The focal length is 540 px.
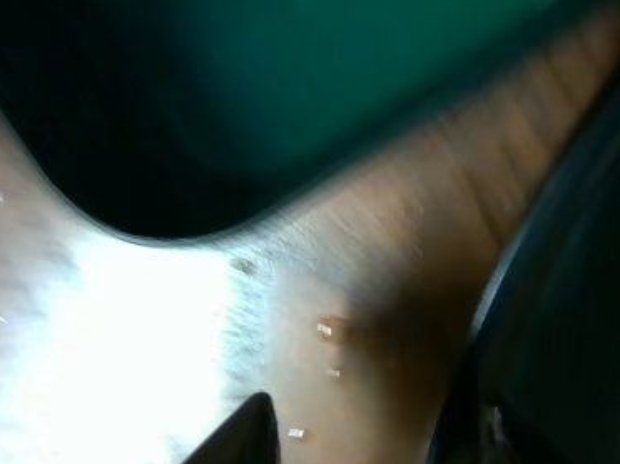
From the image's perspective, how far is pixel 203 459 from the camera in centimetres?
7.1

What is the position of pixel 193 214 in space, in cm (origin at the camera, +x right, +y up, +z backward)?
(-2.3, 0.3, -10.9)

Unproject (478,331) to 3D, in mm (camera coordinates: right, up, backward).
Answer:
(33, -19, -103)

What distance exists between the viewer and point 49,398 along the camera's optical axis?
0.404ft

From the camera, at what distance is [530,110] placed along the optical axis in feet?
0.316

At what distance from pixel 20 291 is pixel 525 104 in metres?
0.109

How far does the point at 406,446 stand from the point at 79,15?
0.108 meters

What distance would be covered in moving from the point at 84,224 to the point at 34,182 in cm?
1.3

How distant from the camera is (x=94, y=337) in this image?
11.9 cm

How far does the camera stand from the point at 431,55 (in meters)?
0.099

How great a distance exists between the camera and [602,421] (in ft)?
0.327

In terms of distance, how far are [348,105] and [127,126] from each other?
43 mm

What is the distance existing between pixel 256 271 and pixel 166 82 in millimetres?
40

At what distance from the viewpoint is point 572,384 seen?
9.9cm

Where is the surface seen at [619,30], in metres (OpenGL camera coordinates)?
(0.055, 0.036, -0.091)

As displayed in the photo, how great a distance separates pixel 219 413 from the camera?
0.119m

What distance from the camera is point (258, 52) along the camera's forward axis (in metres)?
0.104
